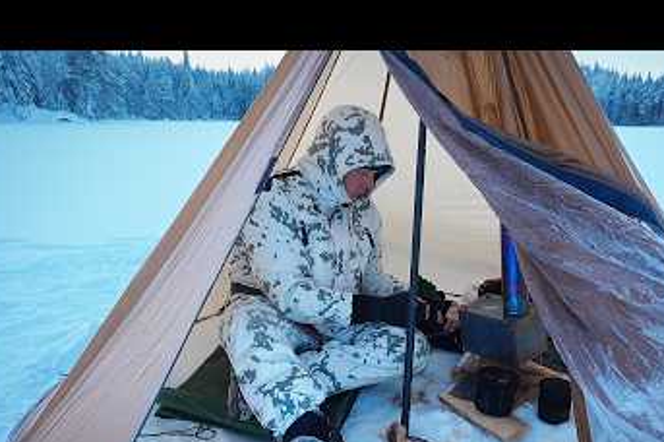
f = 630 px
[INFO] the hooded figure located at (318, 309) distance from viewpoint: 174 centimeters
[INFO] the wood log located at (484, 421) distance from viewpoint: 188 centimeters
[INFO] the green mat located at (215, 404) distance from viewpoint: 188 centimeters
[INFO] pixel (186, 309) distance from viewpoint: 129 centimeters
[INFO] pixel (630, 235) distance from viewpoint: 130 centimeters
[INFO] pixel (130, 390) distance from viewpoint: 129 centimeters
